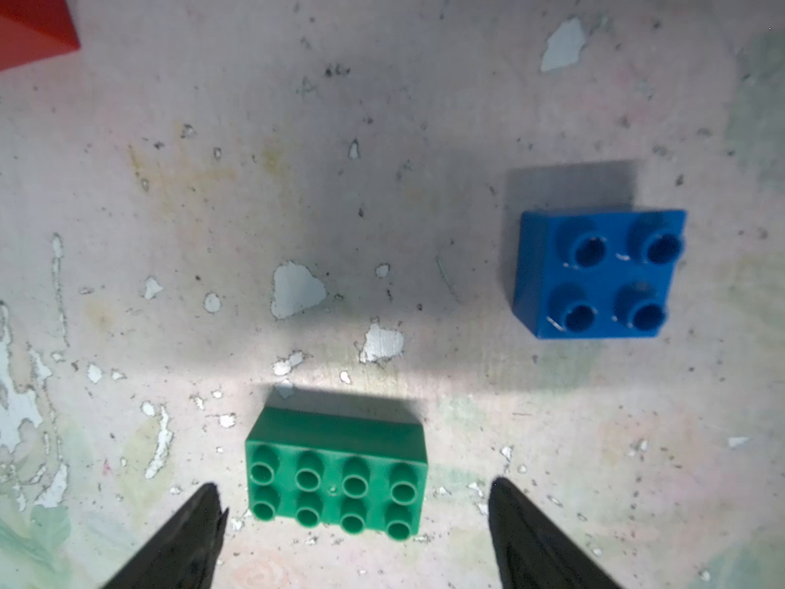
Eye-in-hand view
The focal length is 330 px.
(1) Would light from a torch held at the green oblong brick at (336, 480) have to travel right or left across the picture to reach the blue square brick at (596, 273)?
A. left B. right
Solution: B.
(2) If the green oblong brick at (336, 480) were moved slightly rightward in the frame, would it get farther from the blue square brick at (596, 273) in the image?
A. yes B. no
Solution: B.
